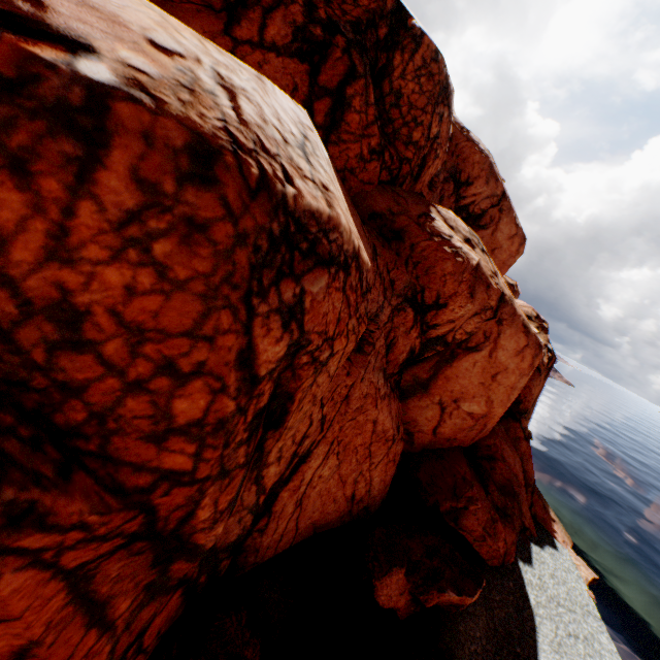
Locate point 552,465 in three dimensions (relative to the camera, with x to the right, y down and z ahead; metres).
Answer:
(28.92, 17.64, 42.94)

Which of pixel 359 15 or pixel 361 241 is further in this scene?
pixel 359 15

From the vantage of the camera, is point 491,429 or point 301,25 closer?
point 301,25

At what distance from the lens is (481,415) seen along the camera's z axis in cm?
2105

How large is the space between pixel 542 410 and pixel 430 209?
69.5m

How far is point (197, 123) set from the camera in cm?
404

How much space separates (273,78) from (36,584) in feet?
46.0

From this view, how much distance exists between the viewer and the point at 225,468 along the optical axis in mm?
5531

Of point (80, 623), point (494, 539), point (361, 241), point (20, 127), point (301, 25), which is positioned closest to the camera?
point (20, 127)

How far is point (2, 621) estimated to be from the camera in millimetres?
4066

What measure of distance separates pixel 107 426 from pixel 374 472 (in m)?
12.1

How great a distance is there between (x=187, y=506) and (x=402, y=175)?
15771 mm

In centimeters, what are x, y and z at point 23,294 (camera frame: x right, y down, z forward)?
(-341, -40, 367)

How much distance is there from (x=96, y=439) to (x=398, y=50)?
17.1 meters

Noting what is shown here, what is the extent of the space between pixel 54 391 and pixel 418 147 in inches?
654

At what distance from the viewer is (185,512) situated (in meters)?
5.27

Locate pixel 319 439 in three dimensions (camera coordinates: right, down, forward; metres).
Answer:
(-0.35, 3.58, 10.75)

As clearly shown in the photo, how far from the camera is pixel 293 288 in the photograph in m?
5.41

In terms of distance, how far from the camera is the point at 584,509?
3534 centimetres

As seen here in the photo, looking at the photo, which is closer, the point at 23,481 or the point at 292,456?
the point at 23,481

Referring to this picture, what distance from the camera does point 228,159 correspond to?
4023mm

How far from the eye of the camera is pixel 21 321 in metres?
3.78

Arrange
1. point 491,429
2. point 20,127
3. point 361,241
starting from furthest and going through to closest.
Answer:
point 491,429 > point 361,241 > point 20,127
